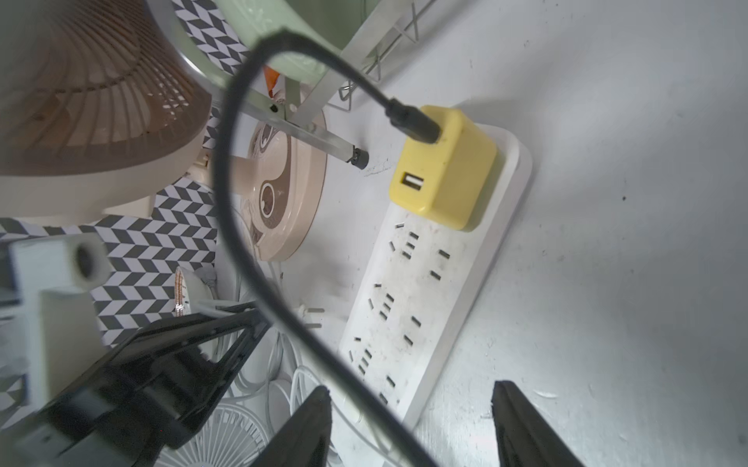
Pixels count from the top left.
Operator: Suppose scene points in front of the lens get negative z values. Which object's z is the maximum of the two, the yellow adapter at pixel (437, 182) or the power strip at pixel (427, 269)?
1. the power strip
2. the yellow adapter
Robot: 2.
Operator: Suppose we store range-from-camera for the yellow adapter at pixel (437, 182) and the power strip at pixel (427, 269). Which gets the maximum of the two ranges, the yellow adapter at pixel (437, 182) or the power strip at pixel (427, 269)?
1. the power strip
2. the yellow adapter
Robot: 1.
